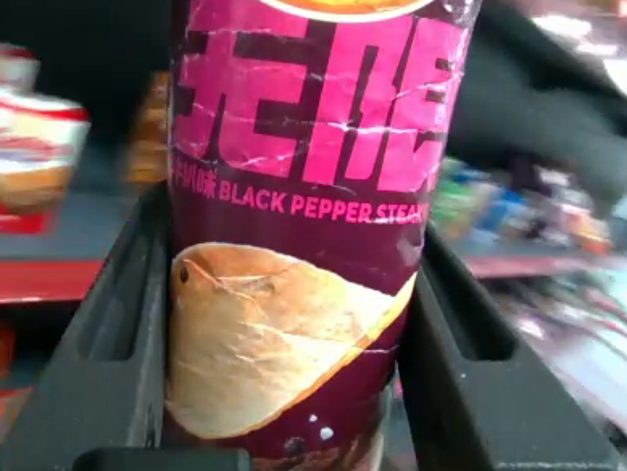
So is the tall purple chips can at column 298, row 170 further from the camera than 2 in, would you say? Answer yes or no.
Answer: Yes.
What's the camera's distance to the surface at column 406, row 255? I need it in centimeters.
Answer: 9.3 cm.
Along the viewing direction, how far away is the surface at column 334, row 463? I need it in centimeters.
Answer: The depth is 9.9 cm.
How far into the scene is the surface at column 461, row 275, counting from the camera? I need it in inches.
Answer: The depth is 4.1 in.
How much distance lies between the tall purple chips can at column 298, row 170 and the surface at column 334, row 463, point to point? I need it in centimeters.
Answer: I'd say 5.5 cm.
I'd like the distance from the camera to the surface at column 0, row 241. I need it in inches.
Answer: It's 17.9 in away.
